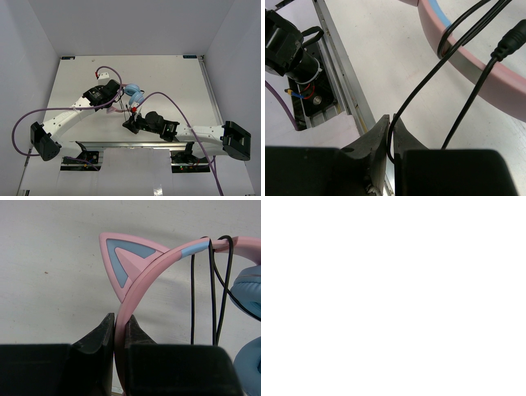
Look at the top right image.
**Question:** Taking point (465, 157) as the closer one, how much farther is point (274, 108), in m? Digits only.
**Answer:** 0.355

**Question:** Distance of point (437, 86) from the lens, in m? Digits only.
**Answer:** 0.301

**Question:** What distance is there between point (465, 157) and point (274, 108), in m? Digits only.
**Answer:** 0.458

